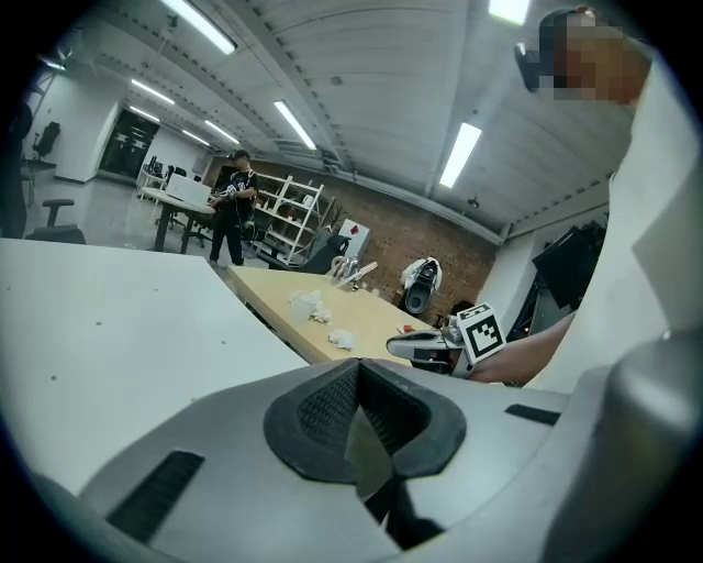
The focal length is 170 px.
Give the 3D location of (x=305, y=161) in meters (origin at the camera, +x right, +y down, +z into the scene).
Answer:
(-1.257, -2.981, 3.615)

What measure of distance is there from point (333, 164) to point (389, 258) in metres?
2.583

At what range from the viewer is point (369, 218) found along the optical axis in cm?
360.0

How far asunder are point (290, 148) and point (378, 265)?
3594 mm

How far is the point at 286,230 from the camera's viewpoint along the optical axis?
12.427ft

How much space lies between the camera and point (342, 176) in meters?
3.598

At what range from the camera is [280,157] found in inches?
155.21

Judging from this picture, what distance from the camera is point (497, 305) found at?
220.7 centimetres

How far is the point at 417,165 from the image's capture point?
2.505 meters

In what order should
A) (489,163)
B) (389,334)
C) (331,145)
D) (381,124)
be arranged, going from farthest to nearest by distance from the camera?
(331,145) > (381,124) > (489,163) > (389,334)

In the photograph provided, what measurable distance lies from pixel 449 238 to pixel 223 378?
3.824 metres

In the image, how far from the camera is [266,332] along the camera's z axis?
332 millimetres

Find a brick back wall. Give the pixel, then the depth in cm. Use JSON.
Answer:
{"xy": [417, 236], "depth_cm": 333.7}

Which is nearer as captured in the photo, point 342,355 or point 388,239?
point 342,355

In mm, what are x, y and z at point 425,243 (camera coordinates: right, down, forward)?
(1468, -733, 3294)

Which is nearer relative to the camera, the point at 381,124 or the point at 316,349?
the point at 316,349

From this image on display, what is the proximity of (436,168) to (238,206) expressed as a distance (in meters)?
2.780

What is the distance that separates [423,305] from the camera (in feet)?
8.786
